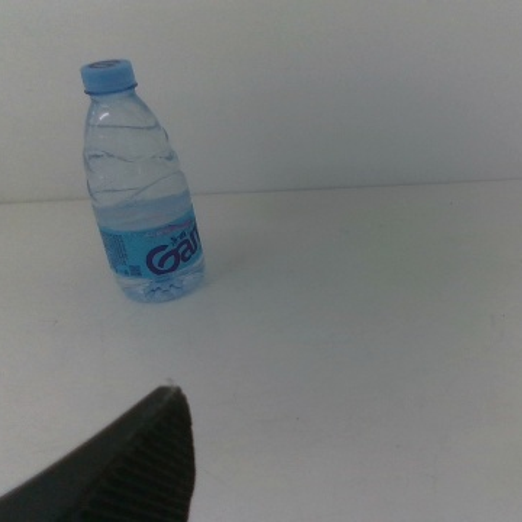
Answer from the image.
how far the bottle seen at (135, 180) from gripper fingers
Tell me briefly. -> The distance separating the bottle seen at (135, 180) from the fingertips is 36.6 cm.
